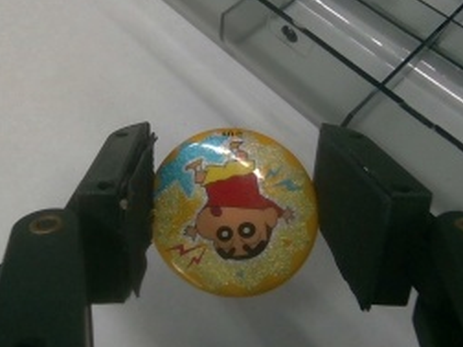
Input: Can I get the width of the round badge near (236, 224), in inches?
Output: 1.4 in
